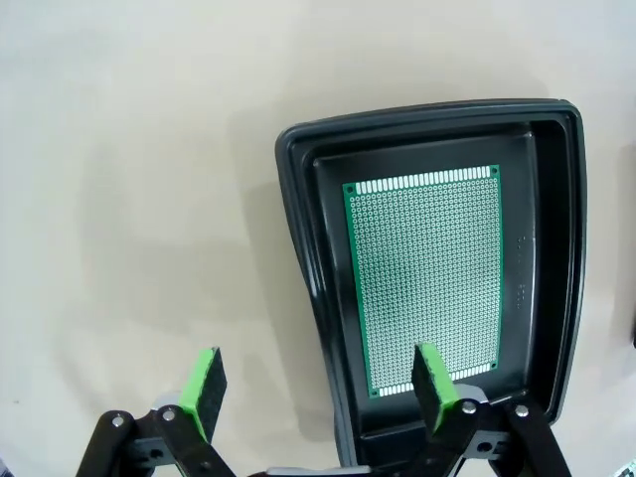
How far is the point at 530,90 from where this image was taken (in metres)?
0.154

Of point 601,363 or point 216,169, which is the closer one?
point 216,169

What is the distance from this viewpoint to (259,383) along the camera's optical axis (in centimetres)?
18.4

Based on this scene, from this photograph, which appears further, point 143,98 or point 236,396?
point 236,396

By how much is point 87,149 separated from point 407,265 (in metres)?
0.173

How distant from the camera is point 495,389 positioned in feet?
0.634

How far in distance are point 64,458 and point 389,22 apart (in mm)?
377

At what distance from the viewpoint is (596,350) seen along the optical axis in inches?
7.68

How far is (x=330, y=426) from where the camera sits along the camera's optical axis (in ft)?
0.636

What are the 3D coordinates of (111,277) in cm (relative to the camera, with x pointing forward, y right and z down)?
(16.7, -10.9, 1.8)

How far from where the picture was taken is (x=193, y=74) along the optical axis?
147mm

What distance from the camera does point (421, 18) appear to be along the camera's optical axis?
0.145 meters

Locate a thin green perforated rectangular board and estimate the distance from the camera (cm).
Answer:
[425,268], 17.2 cm

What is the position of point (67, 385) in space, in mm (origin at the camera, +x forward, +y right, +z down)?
(183, -167, 94)

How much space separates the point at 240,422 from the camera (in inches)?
7.52

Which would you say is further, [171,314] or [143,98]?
[171,314]

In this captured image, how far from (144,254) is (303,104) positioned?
4.19 inches

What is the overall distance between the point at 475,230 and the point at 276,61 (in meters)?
0.126
